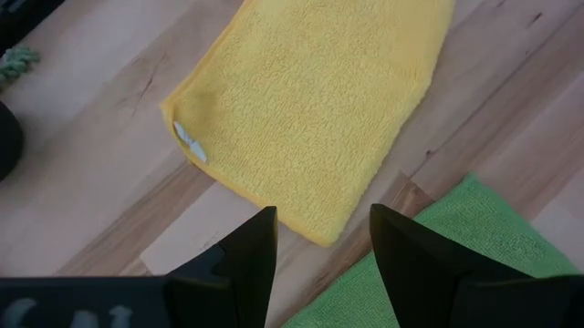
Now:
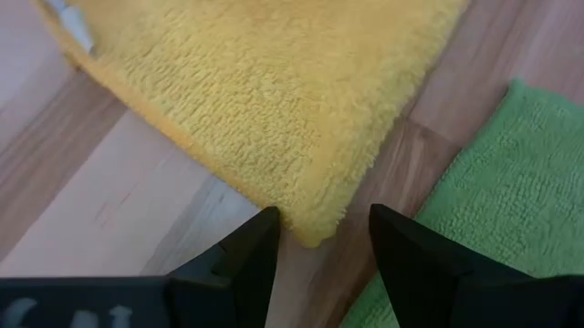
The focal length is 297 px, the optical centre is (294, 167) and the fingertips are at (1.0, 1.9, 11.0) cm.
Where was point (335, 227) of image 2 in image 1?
[338, 236]
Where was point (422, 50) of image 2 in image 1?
[432, 137]
